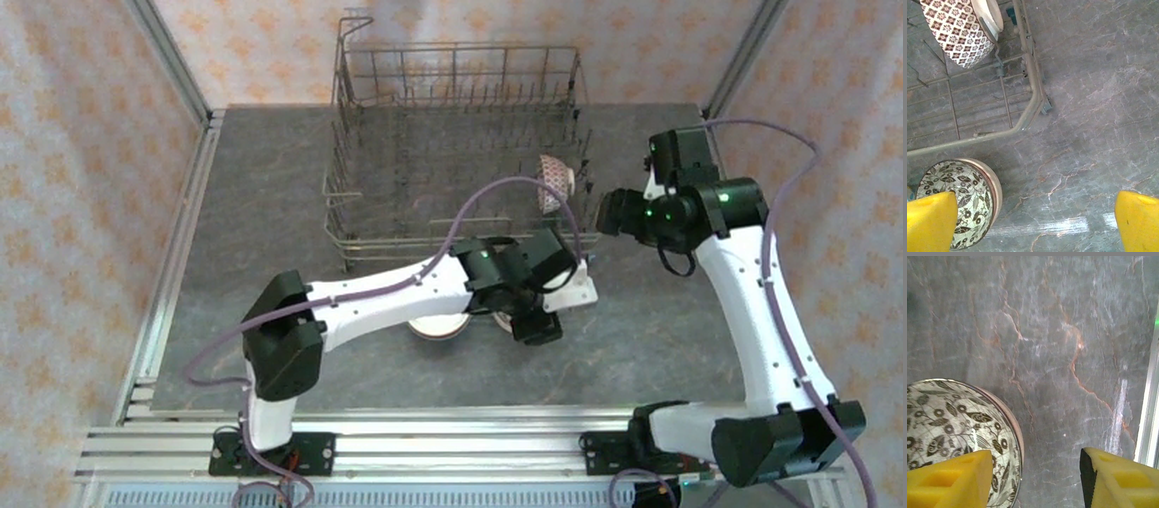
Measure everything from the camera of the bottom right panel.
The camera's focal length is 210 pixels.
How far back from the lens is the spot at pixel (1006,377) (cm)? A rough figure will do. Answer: 22 centimeters
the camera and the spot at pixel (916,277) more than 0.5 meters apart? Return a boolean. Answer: false
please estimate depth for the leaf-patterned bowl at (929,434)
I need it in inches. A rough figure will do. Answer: 7 inches
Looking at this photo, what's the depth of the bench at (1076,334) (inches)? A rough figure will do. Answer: 9 inches
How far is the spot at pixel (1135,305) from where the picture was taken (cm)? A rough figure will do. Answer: 23 centimeters
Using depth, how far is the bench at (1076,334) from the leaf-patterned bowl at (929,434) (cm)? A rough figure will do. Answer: 18 centimeters
